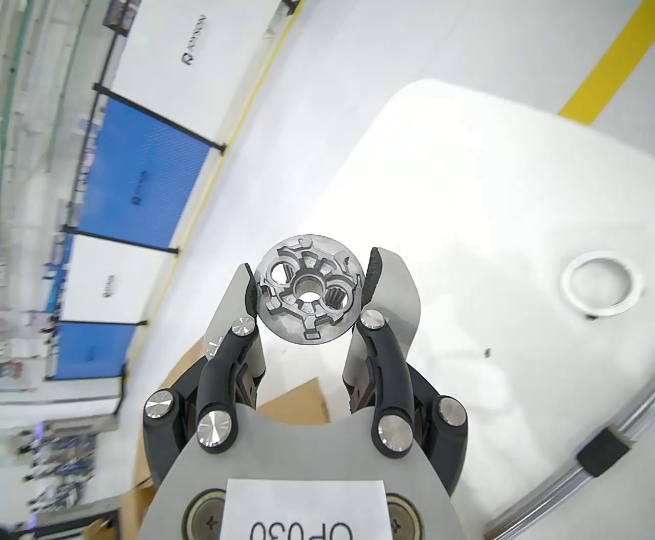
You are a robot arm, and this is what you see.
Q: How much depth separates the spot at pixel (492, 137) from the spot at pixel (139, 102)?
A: Roughly 5.8 feet.
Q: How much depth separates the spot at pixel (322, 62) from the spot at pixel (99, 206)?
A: Roughly 2.2 feet.
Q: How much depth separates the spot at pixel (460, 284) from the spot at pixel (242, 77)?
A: Roughly 6.6 feet.
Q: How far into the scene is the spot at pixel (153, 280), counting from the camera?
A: Roughly 10.1 feet.
